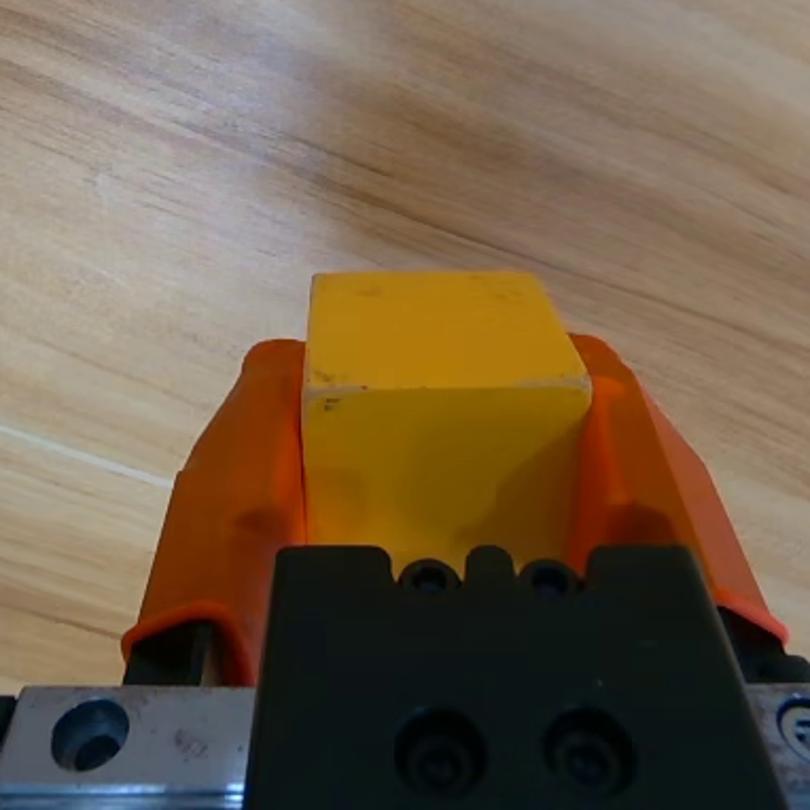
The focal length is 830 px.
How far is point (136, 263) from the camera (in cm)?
20.4
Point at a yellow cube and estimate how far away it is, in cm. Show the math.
Location: (448, 386)
Edge pixels: (303, 423), (581, 420)
Size in the image = √((581 - 303)² + (423 - 420)²) = 278 px
Physical size ≈ 4.0 cm
Depth = focal length × physical size / size in the image = 830 × 4.0 / 278 = 11.9 cm
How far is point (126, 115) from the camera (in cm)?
18.9
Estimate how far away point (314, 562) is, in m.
0.081
